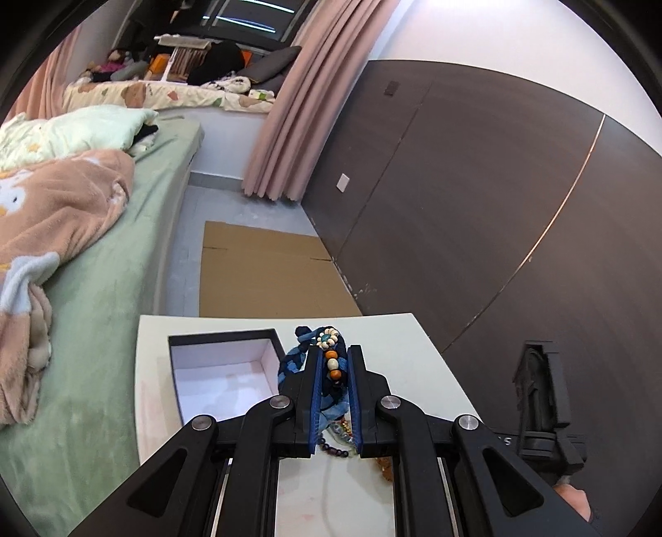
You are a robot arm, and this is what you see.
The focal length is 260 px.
measured depth of the spot at pixel 154,354 (cm) = 21.1
camera depth of the spot at pixel 392,177 (cm) = 101.0
viewer distance to the spot at pixel 368,404 (cm) = 7.8
the spot at pixel 167,243 compared to the spot at pixel 439,108, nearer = spot at pixel 167,243
